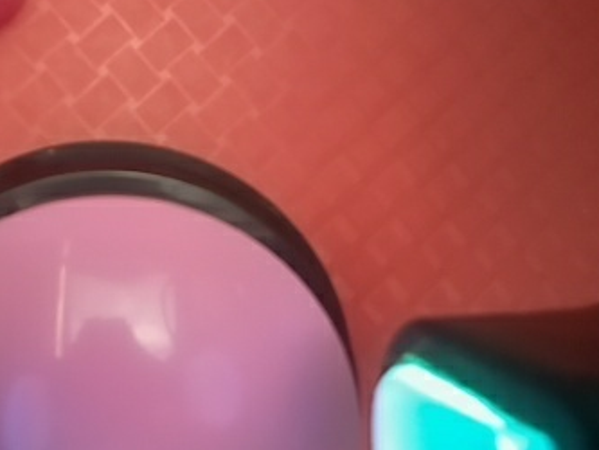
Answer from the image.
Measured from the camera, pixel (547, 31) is 132 mm away.
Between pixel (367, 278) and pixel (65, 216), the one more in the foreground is pixel (65, 216).
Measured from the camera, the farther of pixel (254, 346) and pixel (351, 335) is pixel (351, 335).
